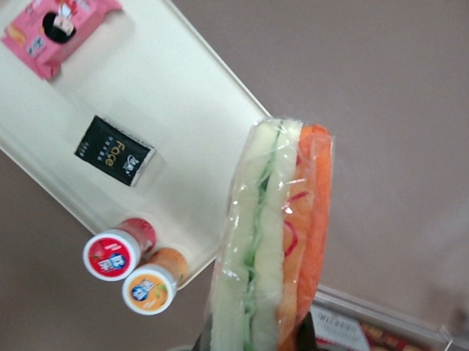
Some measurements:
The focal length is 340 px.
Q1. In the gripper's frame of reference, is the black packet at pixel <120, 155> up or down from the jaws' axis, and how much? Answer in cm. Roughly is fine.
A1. 9 cm up

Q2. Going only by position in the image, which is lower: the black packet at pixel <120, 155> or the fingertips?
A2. The fingertips

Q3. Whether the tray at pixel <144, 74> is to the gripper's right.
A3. No

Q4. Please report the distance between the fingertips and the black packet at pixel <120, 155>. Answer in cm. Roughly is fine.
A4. About 32 cm

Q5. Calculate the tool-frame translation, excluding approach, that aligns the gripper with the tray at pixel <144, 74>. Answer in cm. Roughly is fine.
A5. 16 cm left, 18 cm up

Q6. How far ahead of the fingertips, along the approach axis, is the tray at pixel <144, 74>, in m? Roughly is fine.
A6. About 0.27 m

